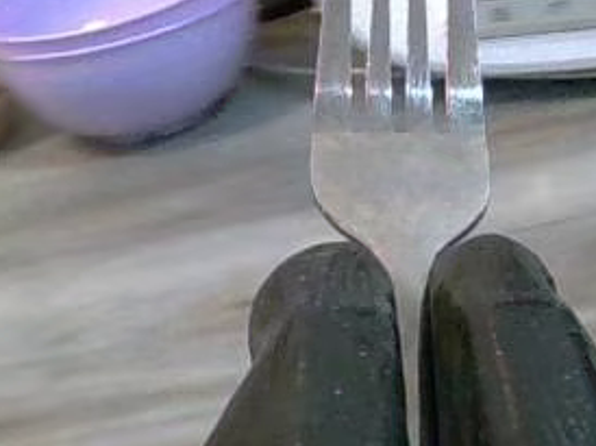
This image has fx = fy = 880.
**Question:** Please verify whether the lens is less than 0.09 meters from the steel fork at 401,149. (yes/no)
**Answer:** no

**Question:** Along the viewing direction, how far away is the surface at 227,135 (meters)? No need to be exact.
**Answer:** 0.46

